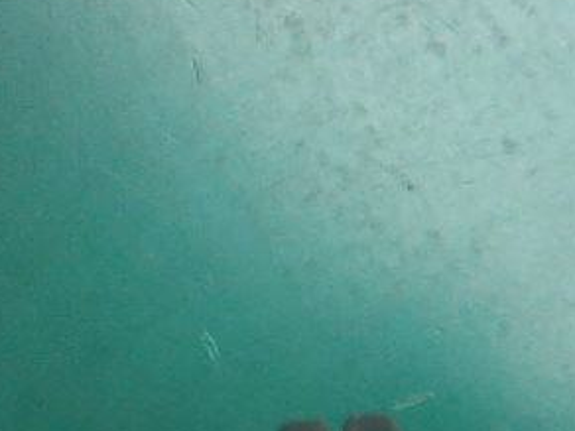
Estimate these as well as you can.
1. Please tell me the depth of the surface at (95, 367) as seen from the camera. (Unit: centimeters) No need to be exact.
Approximately 24 cm.
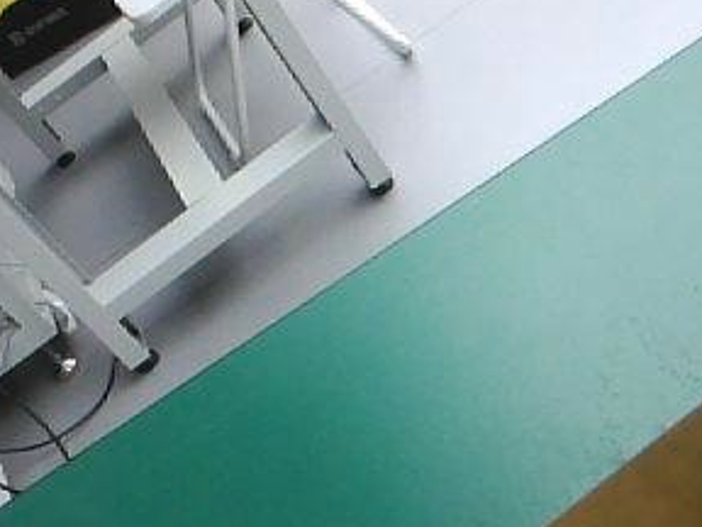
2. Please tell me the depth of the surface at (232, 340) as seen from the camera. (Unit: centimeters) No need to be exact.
Approximately 194 cm.
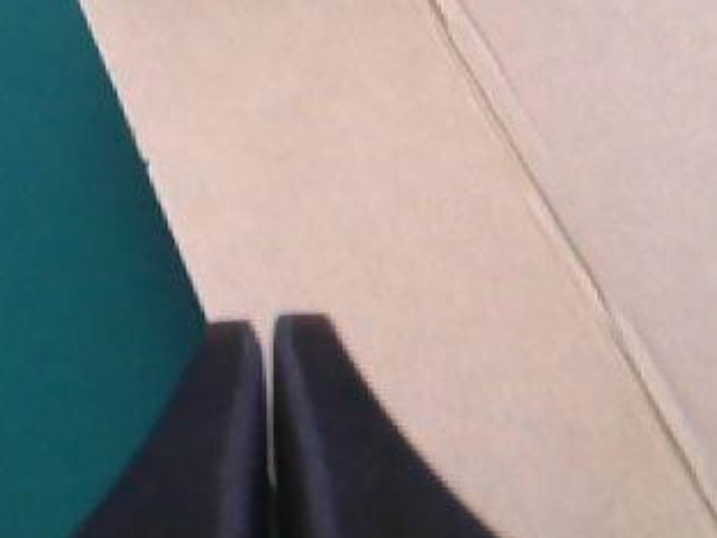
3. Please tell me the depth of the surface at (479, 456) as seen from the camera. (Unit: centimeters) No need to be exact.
Approximately 29 cm.
